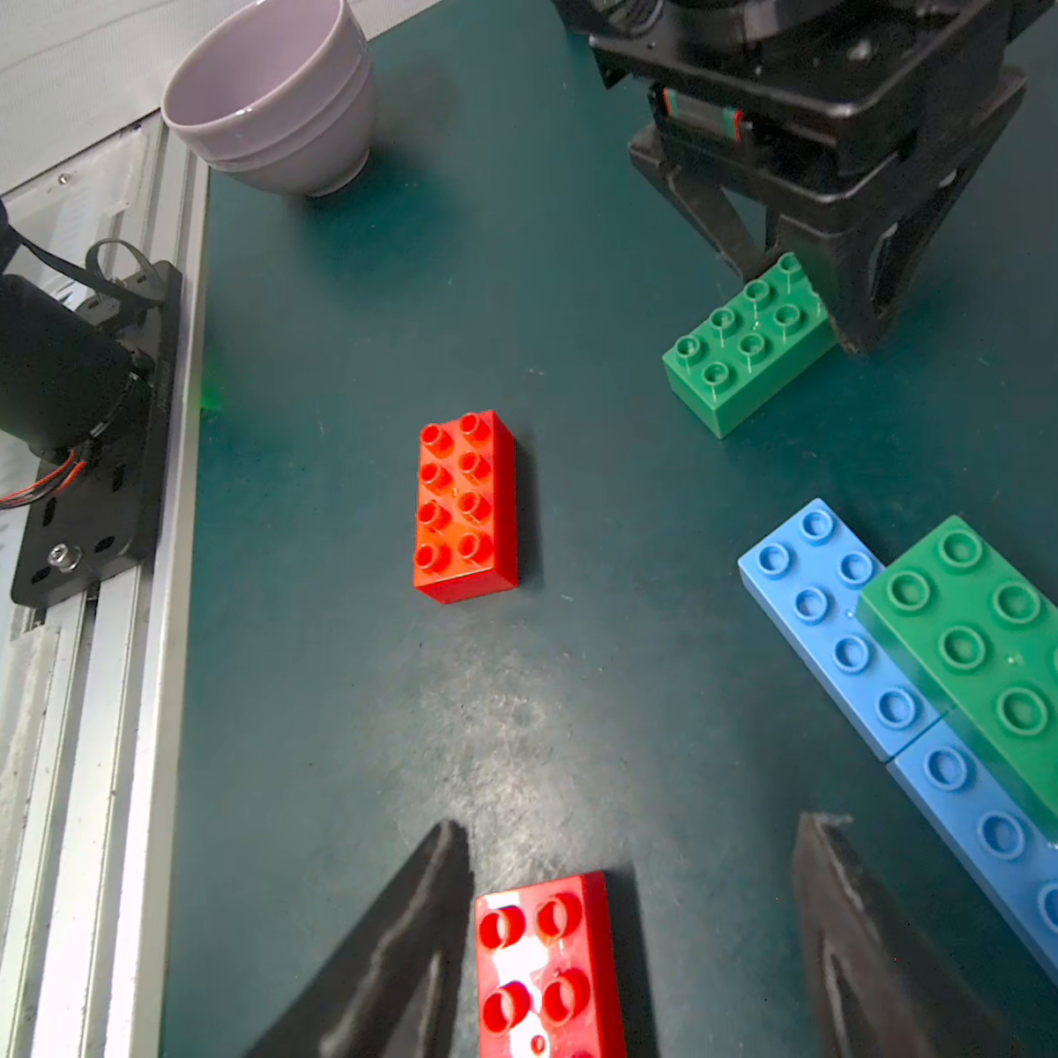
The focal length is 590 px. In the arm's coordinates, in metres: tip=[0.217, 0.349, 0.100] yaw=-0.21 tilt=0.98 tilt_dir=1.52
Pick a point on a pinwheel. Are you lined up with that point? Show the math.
Pinwheel: at (1028, 677)
Spot straight below the gripper: (682, 866)
Gap right in the image ≈ 0.087 m
Gap up in the image ≈ 0.036 m
Image right, in the arm's axes = (cos(yaw), sin(yaw)) = (cos(-0.21), sin(-0.21)) = (0.978, -0.208)
Image up, in the arm's axes = (-sin(yaw), cos(yaw)) = (0.208, 0.978)
Move = gap right · image right + gap up · image up = 0.087 · (0.978, -0.208) + 0.036 · (0.208, 0.978) = (0.093, 0.017) m
Target = tip + move = (0.217, 0.349) + (0.093, 0.017) = (0.310, 0.366) m
Length of the move = √(0.093² + 0.017²) = 0.095 m
Lined up (within 0.02 m)? 0.095 ≥ 0.02, so no
